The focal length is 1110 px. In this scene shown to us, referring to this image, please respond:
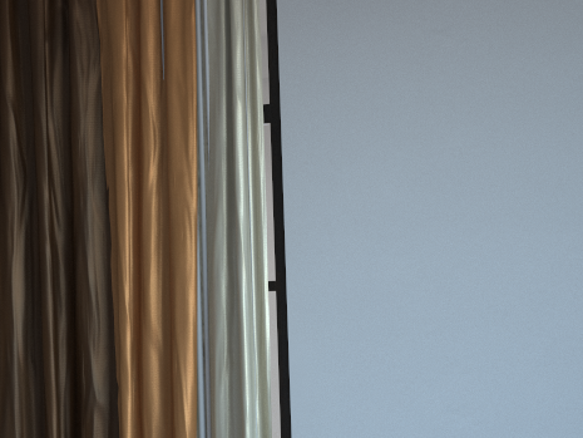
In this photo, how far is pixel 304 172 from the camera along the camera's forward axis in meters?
3.09

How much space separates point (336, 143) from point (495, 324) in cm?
64

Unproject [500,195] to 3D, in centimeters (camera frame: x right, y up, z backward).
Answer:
(54, 6, -299)

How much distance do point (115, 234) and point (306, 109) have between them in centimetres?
63

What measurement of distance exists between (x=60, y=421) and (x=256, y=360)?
0.59m

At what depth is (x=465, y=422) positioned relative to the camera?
296cm

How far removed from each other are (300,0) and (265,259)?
2.35ft

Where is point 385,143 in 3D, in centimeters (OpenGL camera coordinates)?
(25, 20, -305)

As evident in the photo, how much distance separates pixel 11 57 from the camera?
3.12 metres

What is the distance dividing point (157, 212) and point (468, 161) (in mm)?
841

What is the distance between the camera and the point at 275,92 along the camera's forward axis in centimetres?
333

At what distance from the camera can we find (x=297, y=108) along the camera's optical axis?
3.10 metres

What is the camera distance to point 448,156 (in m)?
3.02

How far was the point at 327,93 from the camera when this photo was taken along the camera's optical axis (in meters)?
3.09

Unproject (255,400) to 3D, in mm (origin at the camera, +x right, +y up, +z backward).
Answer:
(-98, -493, -3005)

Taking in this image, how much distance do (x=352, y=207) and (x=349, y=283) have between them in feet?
0.67

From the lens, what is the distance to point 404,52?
120 inches

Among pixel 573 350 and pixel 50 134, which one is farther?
pixel 50 134

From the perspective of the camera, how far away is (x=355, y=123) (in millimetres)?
3069

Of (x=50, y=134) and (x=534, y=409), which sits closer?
(x=534, y=409)
